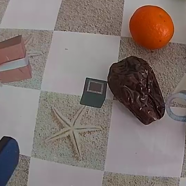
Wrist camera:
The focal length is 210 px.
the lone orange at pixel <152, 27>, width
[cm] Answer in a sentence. Side to side, the width of the lone orange at pixel <152, 27> is about 3.8 centimeters.
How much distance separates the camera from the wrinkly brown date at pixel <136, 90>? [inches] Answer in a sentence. The estimated depth of the wrinkly brown date at pixel <136, 90> from the camera is 6.0 inches.
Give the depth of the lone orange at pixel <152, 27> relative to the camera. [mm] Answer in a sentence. From the viewpoint of this photo, the lone orange at pixel <152, 27> is 162 millimeters away.
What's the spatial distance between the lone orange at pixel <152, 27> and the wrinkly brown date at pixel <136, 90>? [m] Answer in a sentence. The wrinkly brown date at pixel <136, 90> lies at a distance from the lone orange at pixel <152, 27> of about 0.052 meters.
